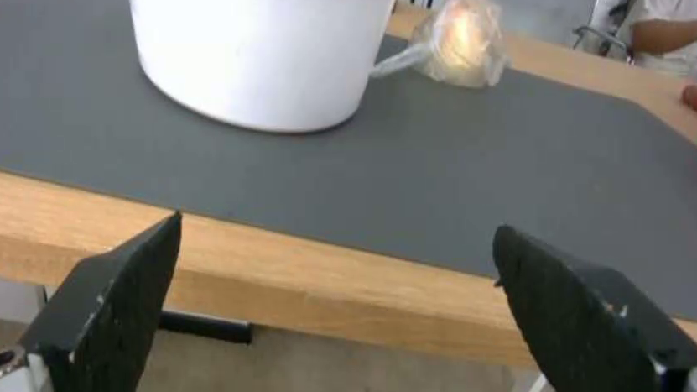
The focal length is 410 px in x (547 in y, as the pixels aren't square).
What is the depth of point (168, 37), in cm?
27.1
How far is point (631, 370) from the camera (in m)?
0.081
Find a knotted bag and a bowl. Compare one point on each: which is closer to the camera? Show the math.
Knotted bag: pixel (464, 41), depth ~ 43.4 cm
Bowl: pixel (259, 28), depth ~ 25.2 cm
Comparison: 25.2 < 43.4
Closer to the camera: bowl
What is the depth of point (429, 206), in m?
0.281
